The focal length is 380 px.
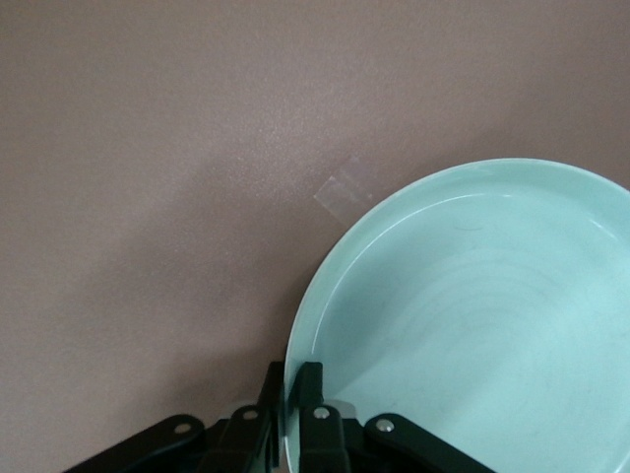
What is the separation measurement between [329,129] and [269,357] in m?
0.10

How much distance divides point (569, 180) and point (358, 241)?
0.09 m

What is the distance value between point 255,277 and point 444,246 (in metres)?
0.08

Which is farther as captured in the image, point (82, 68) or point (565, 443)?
point (565, 443)

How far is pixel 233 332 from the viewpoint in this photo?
154 millimetres

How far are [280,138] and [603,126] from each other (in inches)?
5.37

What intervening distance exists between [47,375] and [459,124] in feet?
0.63

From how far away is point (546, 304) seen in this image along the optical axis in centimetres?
16.1

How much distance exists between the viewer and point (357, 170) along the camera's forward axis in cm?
15.3

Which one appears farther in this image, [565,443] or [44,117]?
[565,443]

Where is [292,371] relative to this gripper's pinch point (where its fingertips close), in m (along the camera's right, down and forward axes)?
(0.000, -0.011, -0.016)

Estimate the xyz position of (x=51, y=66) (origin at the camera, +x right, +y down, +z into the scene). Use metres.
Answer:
(-0.099, -0.065, 0.141)

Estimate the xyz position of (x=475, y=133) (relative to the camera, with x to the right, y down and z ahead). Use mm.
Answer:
(65, -44, 156)

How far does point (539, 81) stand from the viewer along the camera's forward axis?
0.16 m

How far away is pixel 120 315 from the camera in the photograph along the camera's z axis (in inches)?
5.90

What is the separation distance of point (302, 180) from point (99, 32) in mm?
93

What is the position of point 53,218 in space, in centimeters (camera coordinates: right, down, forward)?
(-10.1, -0.9, 14.5)

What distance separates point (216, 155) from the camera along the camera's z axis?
148mm

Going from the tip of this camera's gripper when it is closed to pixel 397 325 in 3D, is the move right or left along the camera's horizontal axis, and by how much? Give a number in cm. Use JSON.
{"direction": "right", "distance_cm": 4.3}

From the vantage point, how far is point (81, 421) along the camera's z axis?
0.498 feet

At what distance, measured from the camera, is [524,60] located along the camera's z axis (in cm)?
15.5

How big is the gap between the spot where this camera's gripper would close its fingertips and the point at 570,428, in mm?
122

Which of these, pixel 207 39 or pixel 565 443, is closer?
pixel 207 39

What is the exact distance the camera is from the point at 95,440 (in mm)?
153

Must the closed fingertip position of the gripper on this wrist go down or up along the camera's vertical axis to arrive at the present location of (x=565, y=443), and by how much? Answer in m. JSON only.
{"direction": "down", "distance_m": 0.026}
